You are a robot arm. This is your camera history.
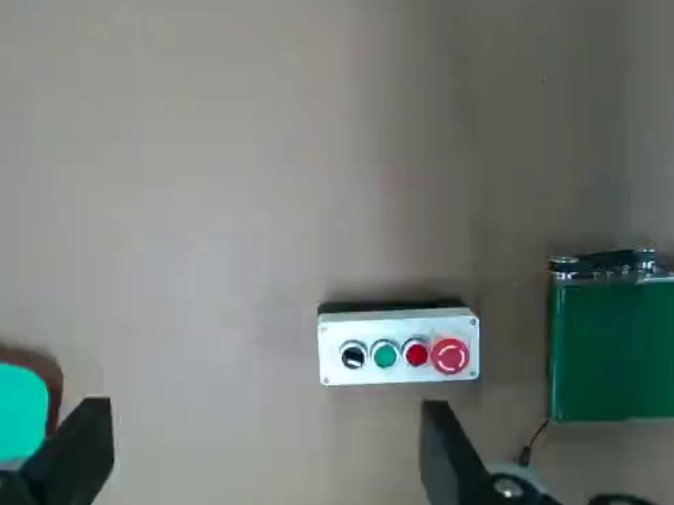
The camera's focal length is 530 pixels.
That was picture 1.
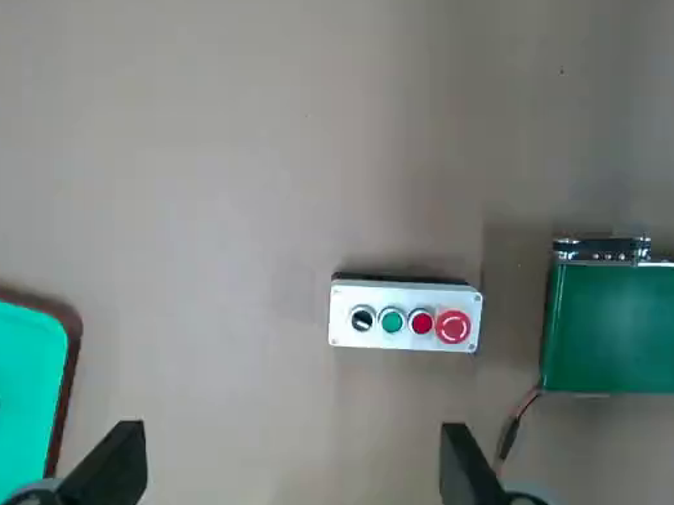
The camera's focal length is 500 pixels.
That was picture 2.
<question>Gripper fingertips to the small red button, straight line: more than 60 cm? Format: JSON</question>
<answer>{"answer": false}</answer>
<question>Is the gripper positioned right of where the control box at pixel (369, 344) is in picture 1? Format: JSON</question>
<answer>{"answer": false}</answer>
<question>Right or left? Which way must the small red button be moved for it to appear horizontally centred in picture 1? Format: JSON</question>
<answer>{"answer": "left"}</answer>
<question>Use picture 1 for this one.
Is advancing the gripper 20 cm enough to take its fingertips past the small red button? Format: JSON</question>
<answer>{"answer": false}</answer>
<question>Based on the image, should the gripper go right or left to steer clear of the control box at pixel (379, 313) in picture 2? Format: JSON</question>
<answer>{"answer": "left"}</answer>
